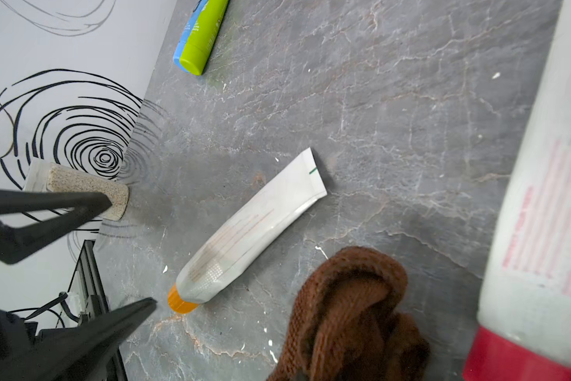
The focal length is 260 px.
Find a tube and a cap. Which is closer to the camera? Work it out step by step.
Tube: at (291, 192), depth: about 18.7 cm
Cap: at (515, 378), depth: about 7.7 cm
Comparison: 7.7 < 18.7
Closer: cap
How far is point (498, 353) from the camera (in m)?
0.082
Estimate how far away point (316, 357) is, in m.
0.083
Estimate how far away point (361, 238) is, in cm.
15.3
